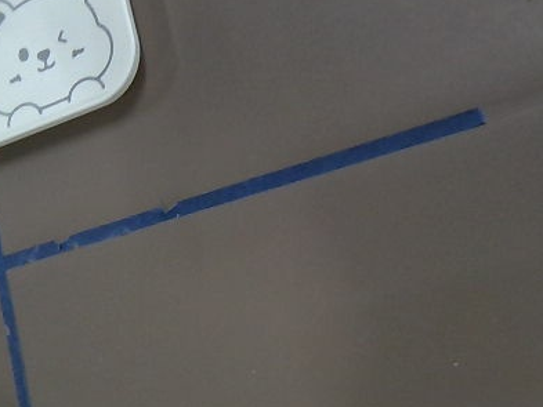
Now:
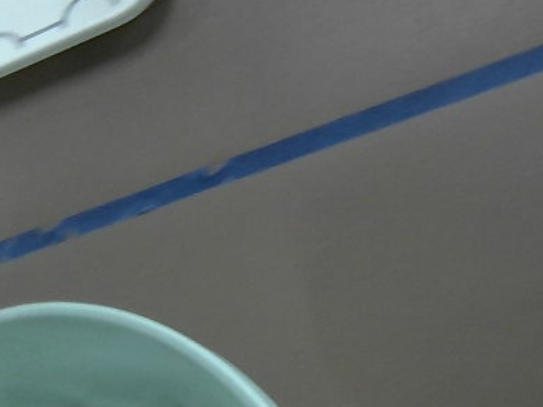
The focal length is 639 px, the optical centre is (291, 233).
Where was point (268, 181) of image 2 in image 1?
[202, 218]
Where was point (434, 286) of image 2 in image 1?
[303, 294]
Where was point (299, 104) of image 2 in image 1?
[223, 166]
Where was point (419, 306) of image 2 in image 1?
[293, 307]
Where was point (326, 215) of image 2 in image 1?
[238, 243]
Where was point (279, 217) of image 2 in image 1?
[208, 242]
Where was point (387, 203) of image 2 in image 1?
[276, 237]
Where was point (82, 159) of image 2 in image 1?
[82, 195]
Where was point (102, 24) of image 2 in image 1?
[94, 104]
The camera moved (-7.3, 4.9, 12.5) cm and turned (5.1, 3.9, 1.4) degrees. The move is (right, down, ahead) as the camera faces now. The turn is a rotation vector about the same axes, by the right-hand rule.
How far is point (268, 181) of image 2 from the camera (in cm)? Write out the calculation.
Same point in image 1: (202, 218)
Lens distortion: small
Corrected for the turn = (202, 218) rotated by (-5.1, -3.9, -1.4) degrees = (157, 278)
Parallax in x = 157 − 268 = -111 px
Pixels from centre = 157 − 291 = -134 px
Depth = (focal length × move right − pixels from centre × move ahead) / parallax = (639 × (-7.3) − (-134) × 12.5) / (-111) = (-4664.7 − (-1675)) / (-111) = -2989.7 / (-111) = 26.9 cm
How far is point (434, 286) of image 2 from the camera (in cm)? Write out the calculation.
Same point in image 1: (303, 294)
Lens distortion: small
Corrected for the turn = (303, 294) rotated by (-5.1, -3.9, -1.4) degrees = (262, 352)
Parallax in x = 262 − 434 = -172 px
Pixels from centre = 262 − 291 = -29 px
Depth = (focal length × move right − pixels from centre × move ahead) / parallax = (639 × (-7.3) − (-29) × 12.5) / (-172) = (-4664.7 − (-362.5)) / (-172) = -4302.2 / (-172) = 25.0 cm
